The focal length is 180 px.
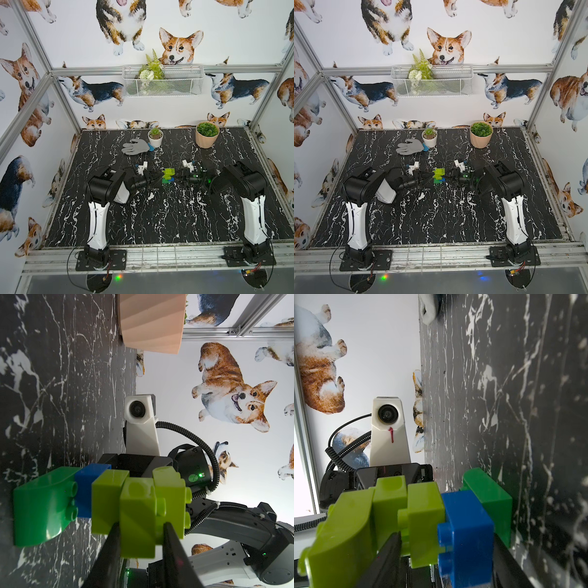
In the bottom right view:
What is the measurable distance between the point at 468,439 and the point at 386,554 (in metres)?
0.101

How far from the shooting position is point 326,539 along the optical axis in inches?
2.88

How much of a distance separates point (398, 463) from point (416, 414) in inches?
19.84

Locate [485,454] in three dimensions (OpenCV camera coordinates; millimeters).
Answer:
(30, 9, 118)

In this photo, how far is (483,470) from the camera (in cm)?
12.3

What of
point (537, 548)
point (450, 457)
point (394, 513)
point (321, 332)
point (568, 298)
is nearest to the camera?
point (568, 298)

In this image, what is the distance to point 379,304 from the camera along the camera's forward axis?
1.965 ft

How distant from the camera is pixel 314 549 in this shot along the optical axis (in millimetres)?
70

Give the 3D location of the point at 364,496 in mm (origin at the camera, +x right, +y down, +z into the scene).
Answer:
(-43, 29, 101)

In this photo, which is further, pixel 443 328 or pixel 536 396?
pixel 443 328

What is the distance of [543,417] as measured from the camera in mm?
65

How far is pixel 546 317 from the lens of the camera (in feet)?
0.201

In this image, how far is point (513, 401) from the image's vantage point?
83 mm

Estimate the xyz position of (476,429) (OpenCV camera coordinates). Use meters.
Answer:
(0.026, -0.008, 0.131)

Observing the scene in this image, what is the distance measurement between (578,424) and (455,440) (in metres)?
0.142

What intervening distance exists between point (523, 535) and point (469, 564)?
28 mm

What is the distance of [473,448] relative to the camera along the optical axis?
141mm

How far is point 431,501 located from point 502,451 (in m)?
0.045

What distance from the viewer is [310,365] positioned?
606 millimetres

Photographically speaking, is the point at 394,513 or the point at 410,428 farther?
the point at 410,428

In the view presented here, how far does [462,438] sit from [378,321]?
24.64 inches

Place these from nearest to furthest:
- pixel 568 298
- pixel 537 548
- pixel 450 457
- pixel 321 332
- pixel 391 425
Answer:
pixel 568 298
pixel 537 548
pixel 391 425
pixel 450 457
pixel 321 332

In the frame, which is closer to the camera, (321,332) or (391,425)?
(391,425)
